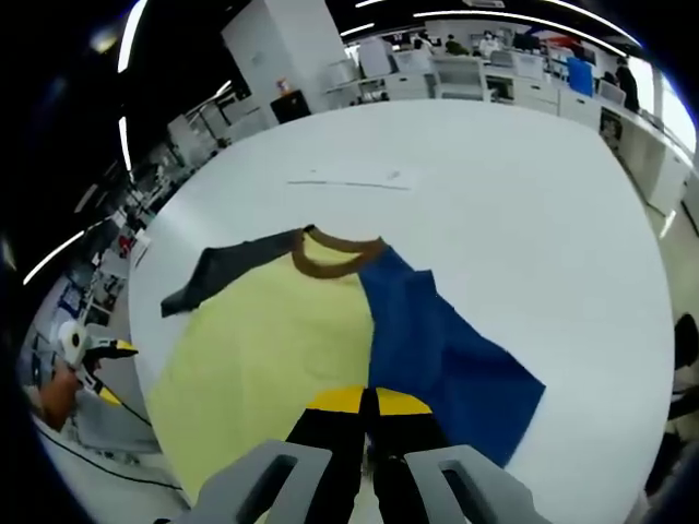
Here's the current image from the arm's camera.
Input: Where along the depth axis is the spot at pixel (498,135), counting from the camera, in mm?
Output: 326 mm
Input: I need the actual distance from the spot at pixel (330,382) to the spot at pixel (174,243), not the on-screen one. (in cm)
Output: 70.6 cm
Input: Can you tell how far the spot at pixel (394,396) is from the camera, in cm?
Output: 9.7 cm
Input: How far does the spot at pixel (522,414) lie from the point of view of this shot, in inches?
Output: 4.7 in
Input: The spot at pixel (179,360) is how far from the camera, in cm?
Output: 26.4 cm
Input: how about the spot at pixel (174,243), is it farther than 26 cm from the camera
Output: yes
